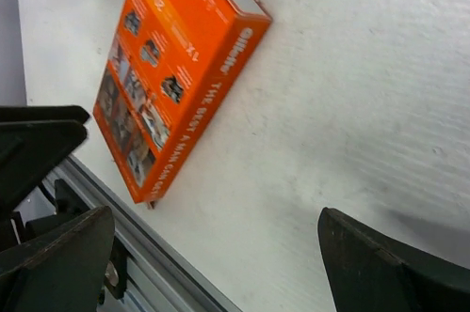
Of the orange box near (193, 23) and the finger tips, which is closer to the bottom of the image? the finger tips
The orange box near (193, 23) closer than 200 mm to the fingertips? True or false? true
